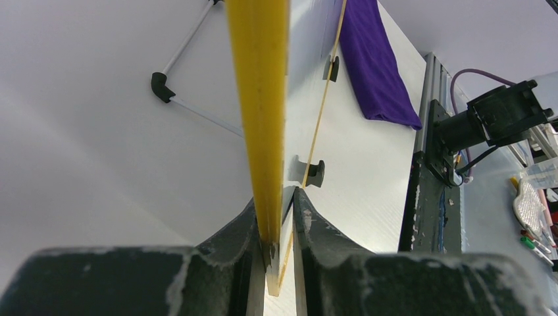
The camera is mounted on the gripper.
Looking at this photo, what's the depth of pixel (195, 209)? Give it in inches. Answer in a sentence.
Measured from the camera, pixel (195, 209) is 8.3in away.
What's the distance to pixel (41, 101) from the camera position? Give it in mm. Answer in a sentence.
From the viewpoint of this photo, pixel (41, 101) is 178mm away.
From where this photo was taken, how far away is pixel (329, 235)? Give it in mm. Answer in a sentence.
Pixel (329, 235) appears at a camera distance of 85mm.
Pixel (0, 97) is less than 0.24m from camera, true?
yes
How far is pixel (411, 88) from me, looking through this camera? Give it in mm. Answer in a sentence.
Pixel (411, 88) sits 549mm from the camera.
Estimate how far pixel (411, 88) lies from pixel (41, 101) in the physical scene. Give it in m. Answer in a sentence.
Taking depth into account, pixel (41, 101) and pixel (411, 88) are 0.555m apart.
